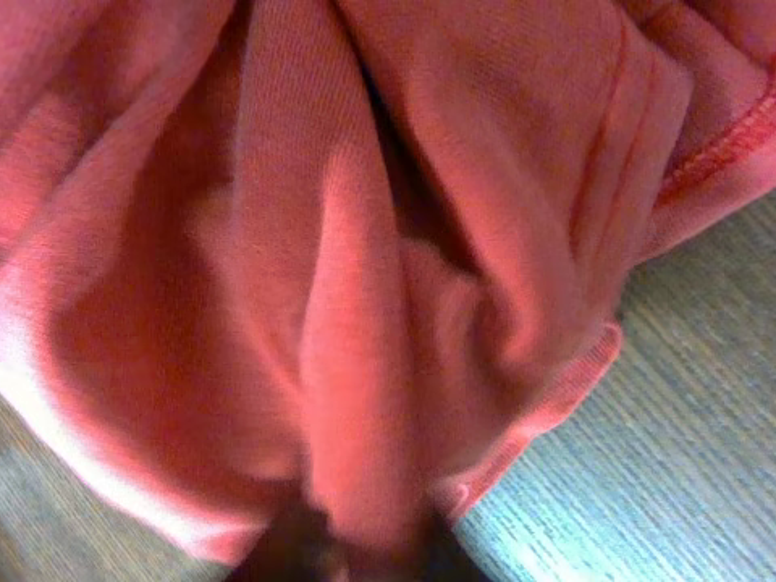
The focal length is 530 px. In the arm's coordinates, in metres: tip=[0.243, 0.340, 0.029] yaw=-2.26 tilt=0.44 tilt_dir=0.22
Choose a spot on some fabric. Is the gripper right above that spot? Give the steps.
Fabric: pixel (282, 219)
Going straight down, the gripper lands at: (412, 405)
Error right in the image ≈ -0.009 m
Error up in the image ≈ 0.047 m
Image right, in the arm's axes = (cos(yaw), sin(yaw)) = (cos(-2.26), sin(-2.26)) = (-0.636, -0.772)
Image up, in the arm's axes = (-sin(yaw), cos(yaw)) = (0.772, -0.636)
Move = error right × image right + error up × image up = -0.009 × (-0.636, -0.772) + 0.047 × (0.772, -0.636) = (0.042, -0.023) m
Goal = tip + move = (0.243, 0.340) + (0.042, -0.023) = (0.285, 0.317) m
Distance to move = √(0.042² + (-0.023)²) = 0.048 m
Lined up (within 0.02 m)? 0.048 ≥ 0.02, so no
